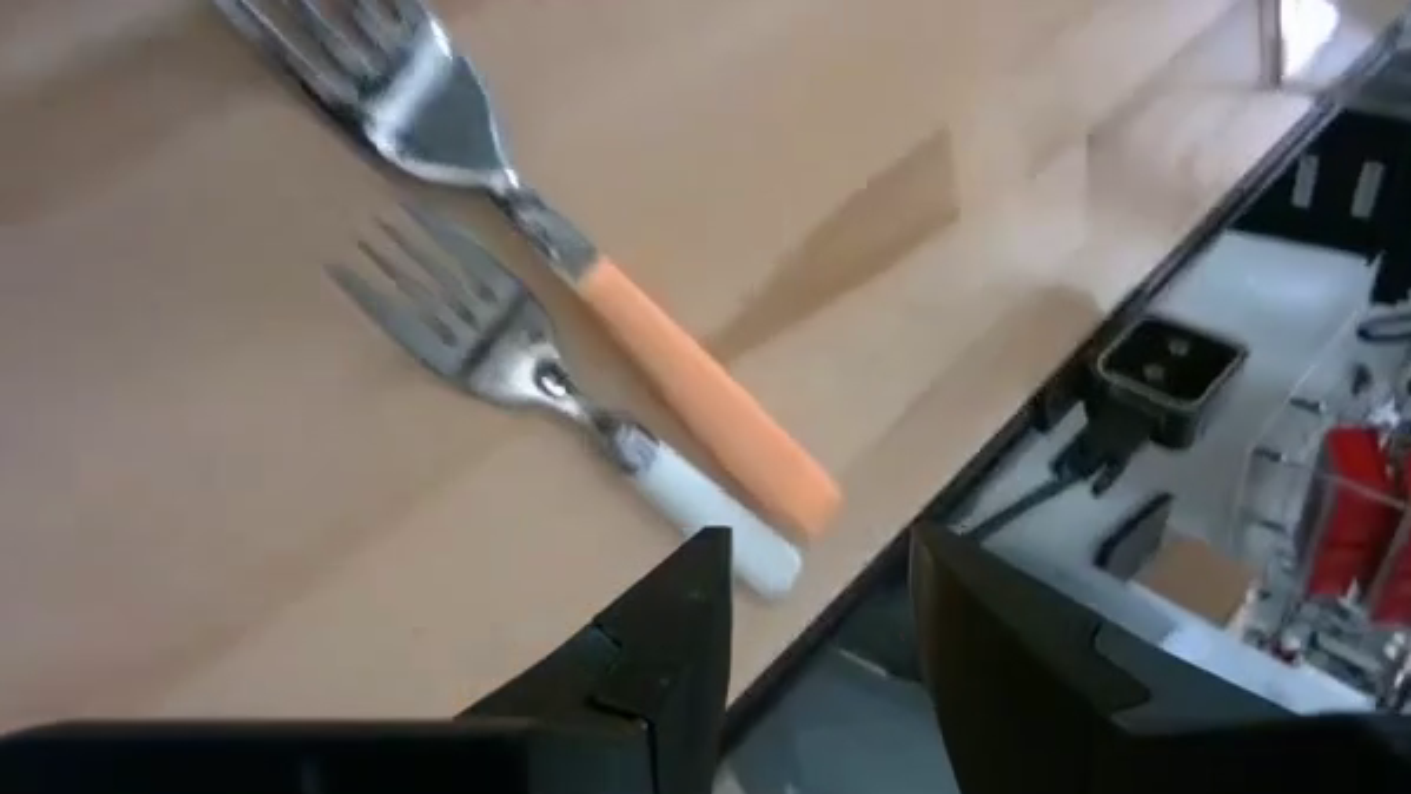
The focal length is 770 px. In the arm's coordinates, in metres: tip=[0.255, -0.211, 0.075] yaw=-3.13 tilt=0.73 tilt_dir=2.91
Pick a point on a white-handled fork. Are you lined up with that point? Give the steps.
White-handled fork: pixel (531, 387)
Where the gripper would land if it went straight down: (539, 369)
Error right in the picture: about -0.003 m
Error up in the picture: about -0.003 m
Picture right, in the arm's axes = (cos(yaw), sin(yaw)) = (cos(-3.13), sin(-3.13)) = (-1.000, -0.012)
Picture up, in the arm's axes = (-sin(yaw), cos(yaw)) = (0.012, -1.000)
Move = error right * picture right + error up * picture up = -0.003 * (-1.000, -0.012) + (-0.003) * (0.012, -1.000) = (0.003, 0.003) m
New position = tip + move = (0.255, -0.211) + (0.003, 0.003) = (0.258, -0.208) m
Length of the move = sqrt(0.003^2 + 0.003^2) = 0.004 m
Lined up (within 0.02 m)? 0.004 < 0.02, so yes
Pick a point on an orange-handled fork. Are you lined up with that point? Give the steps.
Orange-handled fork: pixel (590, 269)
Where the gripper would land if it went straight down: (539, 369)
Error right in the picture: about 0.015 m
Error up in the picture: about 0.020 m
Picture right, in the arm's axes = (cos(yaw), sin(yaw)) = (cos(-3.13), sin(-3.13)) = (-1.000, -0.012)
Picture up, in the arm's axes = (-sin(yaw), cos(yaw)) = (0.012, -1.000)
Move = error right * picture right + error up * picture up = 0.015 * (-1.000, -0.012) + 0.020 * (0.012, -1.000) = (-0.015, -0.020) m
New position = tip + move = (0.255, -0.211) + (-0.015, -0.020) = (0.240, -0.231) m
Length of the move = sqrt((-0.015)^2 + (-0.020)^2) = 0.025 m
Lined up (within 0.02 m)? 0.025 >= 0.02, so no
